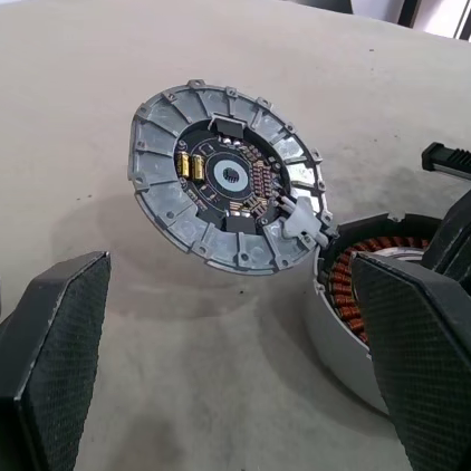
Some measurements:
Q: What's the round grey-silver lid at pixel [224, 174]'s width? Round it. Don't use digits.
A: nine centimetres
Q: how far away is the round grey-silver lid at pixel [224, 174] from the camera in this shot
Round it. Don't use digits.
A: eighteen centimetres
